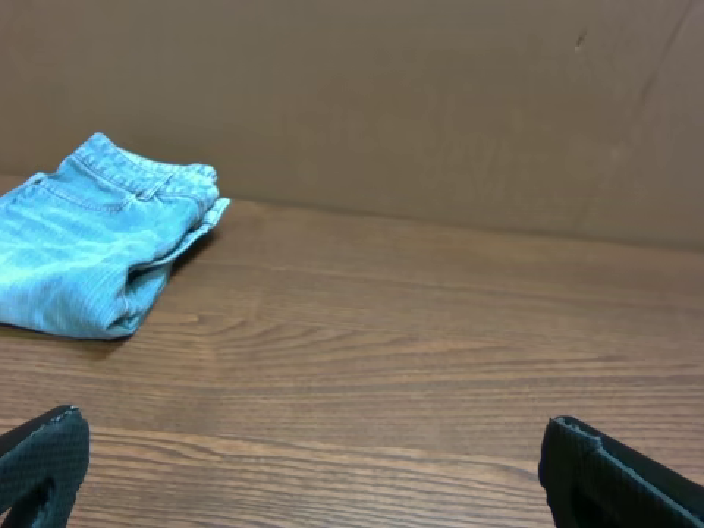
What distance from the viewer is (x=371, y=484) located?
0.282 metres

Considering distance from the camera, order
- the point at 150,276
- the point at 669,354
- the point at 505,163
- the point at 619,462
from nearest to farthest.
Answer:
the point at 619,462 → the point at 150,276 → the point at 669,354 → the point at 505,163

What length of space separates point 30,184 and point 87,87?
13.6 cm

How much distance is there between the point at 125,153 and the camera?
0.515 meters

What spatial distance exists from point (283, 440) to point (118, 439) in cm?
10.1

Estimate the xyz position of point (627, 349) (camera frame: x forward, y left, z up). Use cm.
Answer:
(45.1, -25.0, -7.9)

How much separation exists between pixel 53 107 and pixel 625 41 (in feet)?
2.127

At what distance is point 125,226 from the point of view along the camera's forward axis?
1.425 ft

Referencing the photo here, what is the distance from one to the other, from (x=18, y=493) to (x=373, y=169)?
0.557 metres

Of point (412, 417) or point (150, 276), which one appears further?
point (150, 276)

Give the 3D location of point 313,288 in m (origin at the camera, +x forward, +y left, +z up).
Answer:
(0.459, 0.038, -0.023)

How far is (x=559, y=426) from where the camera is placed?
0.093m

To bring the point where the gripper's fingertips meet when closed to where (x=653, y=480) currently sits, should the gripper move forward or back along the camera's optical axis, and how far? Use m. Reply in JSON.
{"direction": "back", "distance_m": 0.025}

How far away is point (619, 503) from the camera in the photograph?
0.247ft

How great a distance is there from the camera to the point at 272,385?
0.339 metres

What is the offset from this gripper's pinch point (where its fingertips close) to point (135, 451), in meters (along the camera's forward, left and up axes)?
(0.179, 0.121, -0.077)

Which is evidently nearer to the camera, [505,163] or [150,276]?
[150,276]

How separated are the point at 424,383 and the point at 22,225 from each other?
38.1 centimetres

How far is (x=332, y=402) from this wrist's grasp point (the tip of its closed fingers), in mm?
248

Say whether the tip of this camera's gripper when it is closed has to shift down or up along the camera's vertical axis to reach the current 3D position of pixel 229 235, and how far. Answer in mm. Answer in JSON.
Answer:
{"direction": "up", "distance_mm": 66}

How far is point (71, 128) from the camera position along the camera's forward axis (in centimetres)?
55.4

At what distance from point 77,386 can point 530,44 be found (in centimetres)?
53.8

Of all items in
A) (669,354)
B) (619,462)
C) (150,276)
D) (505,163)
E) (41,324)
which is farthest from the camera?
(505,163)

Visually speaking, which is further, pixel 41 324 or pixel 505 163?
pixel 505 163

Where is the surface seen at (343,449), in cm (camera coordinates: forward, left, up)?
(30.1, 0.6, -11.8)

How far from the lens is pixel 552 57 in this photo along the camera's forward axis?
1.750 feet

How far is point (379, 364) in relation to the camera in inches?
14.86
